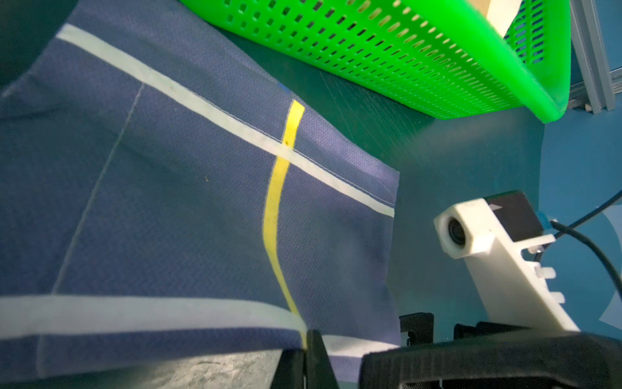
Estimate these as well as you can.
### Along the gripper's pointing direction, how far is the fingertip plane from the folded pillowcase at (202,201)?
4.0 centimeters

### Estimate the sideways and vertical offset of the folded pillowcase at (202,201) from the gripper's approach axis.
left: 5.6 centimeters; up: 3.5 centimeters

